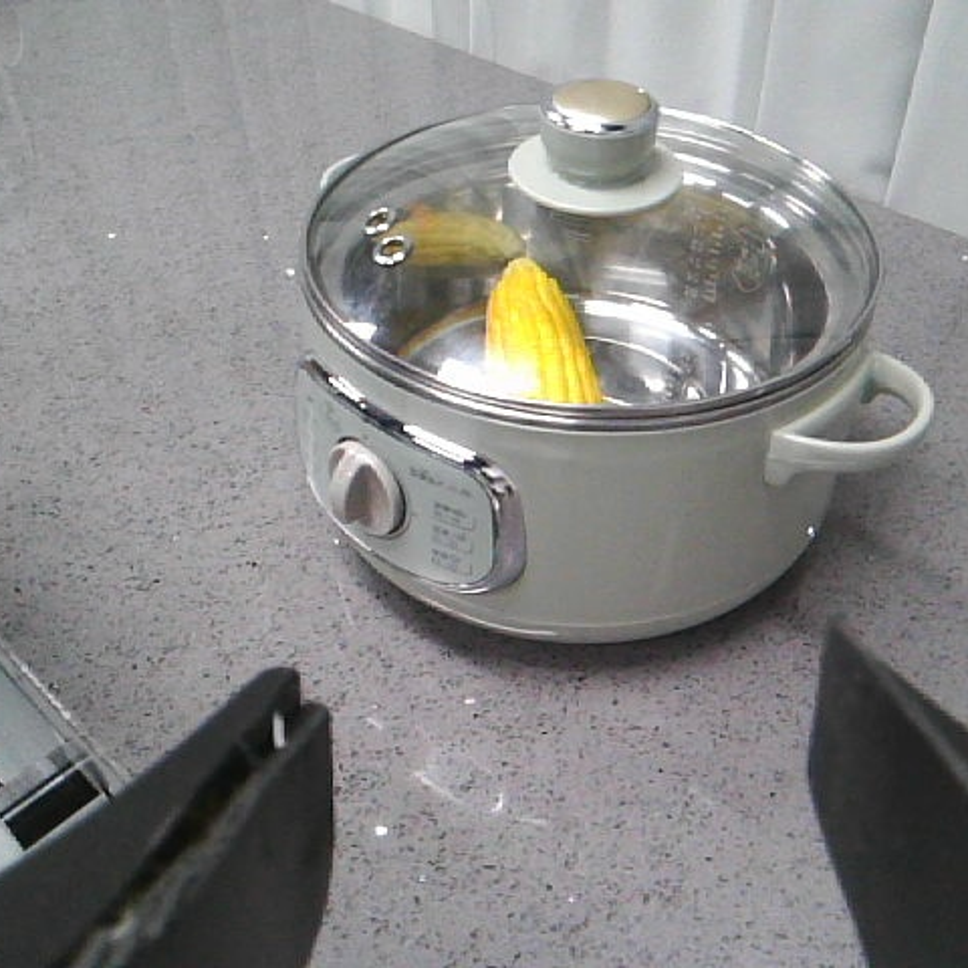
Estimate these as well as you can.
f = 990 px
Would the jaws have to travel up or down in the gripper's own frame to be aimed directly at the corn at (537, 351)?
Move the gripper down.

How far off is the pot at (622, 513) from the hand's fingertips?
approx 0.241 m

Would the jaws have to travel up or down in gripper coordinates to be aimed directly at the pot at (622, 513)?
It's down.

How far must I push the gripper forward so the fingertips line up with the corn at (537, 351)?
0.330 m in the pointing direction.

